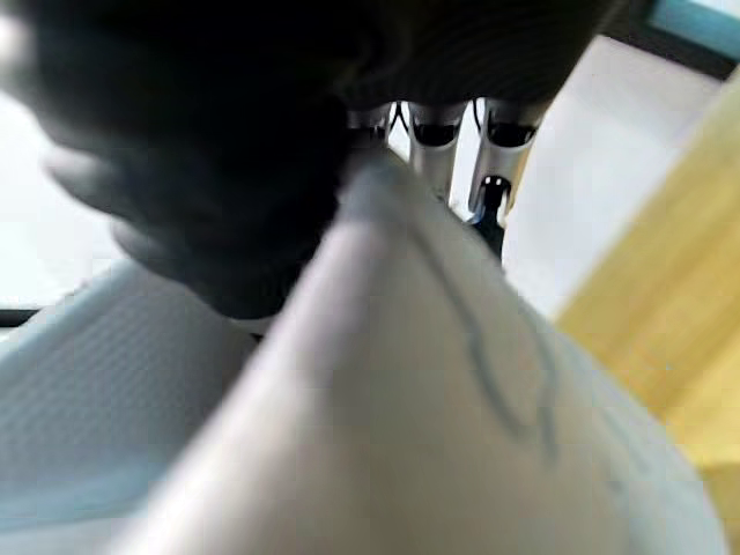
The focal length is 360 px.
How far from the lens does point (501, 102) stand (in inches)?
3.03

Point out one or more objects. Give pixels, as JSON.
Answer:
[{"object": "grey slipper", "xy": [405, 405]}]

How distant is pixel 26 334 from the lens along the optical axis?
0.061 meters

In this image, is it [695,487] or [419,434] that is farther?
[695,487]

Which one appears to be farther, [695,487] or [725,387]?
[725,387]

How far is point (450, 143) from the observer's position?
0.117 metres

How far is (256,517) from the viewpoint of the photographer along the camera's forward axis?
0.049 meters

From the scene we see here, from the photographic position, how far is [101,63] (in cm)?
3.2

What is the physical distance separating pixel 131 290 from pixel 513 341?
71 mm

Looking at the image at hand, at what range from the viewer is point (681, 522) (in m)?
0.084

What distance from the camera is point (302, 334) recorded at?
4.8cm

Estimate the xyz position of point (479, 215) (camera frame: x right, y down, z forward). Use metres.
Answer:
(0.041, -0.026, 0.119)

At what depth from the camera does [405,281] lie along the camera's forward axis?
61 millimetres

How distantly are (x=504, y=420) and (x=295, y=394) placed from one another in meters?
0.040

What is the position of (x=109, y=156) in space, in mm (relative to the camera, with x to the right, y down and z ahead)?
(-28, -16, 41)

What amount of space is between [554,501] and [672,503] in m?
0.061

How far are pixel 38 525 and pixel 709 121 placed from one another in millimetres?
310

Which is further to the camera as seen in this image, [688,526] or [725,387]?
[725,387]
